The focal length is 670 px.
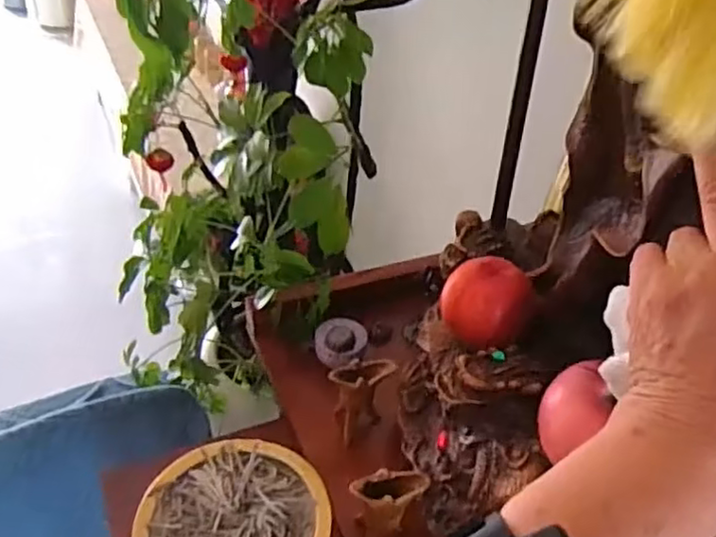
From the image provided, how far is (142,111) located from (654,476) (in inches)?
37.40

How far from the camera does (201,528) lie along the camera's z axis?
49.3 centimetres

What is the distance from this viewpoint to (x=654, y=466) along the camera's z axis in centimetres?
27.1

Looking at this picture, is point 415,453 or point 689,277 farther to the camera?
point 415,453

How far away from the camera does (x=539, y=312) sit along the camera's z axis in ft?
1.776

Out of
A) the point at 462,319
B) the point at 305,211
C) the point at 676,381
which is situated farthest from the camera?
the point at 305,211

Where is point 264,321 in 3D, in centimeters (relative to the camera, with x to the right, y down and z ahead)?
(-10.3, 5.9, 73.7)

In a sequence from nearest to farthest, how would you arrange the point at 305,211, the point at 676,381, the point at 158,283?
the point at 676,381 < the point at 305,211 < the point at 158,283

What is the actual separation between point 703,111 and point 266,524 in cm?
40.2

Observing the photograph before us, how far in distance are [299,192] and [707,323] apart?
1.510 feet

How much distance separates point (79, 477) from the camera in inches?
32.56

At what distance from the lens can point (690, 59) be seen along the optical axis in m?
0.292

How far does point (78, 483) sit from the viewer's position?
0.836 m

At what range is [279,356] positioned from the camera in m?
0.737

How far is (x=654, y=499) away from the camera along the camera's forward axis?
266 mm

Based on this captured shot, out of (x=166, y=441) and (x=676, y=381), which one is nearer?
(x=676, y=381)

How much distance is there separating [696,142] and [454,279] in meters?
0.236

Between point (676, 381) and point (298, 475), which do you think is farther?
point (298, 475)

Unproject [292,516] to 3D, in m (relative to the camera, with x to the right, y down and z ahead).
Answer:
(-0.050, 0.192, 0.516)

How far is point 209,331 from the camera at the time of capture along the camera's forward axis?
1.335 metres

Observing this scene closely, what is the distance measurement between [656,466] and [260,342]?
53.0 centimetres

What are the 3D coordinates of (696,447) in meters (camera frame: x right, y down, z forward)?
(0.137, 0.072, 0.268)

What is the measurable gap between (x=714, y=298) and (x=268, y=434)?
50.9 cm
